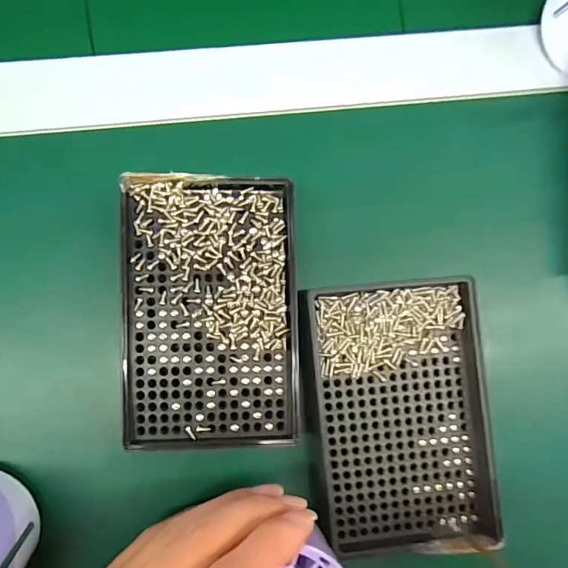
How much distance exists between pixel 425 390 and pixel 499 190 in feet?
0.477

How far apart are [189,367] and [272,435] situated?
0.057 m

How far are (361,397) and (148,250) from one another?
0.450 ft

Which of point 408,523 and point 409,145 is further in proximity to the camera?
point 409,145

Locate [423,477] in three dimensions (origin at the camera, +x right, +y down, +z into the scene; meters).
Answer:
(0.074, 0.105, 0.231)

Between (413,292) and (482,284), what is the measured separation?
0.283 ft

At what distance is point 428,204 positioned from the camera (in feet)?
1.033

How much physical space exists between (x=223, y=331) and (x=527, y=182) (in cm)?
21.4

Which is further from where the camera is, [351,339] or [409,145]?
[409,145]

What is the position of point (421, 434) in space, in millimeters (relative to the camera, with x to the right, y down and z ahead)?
(73, 82, 234)

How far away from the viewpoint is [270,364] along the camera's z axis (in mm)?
222

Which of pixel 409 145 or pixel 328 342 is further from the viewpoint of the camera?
pixel 409 145

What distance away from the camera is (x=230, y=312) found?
0.717 ft

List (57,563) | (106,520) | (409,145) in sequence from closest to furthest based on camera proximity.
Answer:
(57,563), (106,520), (409,145)

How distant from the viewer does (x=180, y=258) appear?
0.717 ft

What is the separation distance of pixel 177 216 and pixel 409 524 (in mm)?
205

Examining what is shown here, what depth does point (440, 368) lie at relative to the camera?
9.47 inches

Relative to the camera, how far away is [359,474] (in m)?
0.225

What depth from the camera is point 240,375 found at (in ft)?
0.716

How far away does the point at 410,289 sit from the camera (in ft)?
0.775

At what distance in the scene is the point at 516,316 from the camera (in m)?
0.293

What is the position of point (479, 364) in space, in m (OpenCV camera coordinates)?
(0.101, 0.044, 0.235)

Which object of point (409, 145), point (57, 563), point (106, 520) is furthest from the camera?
point (409, 145)
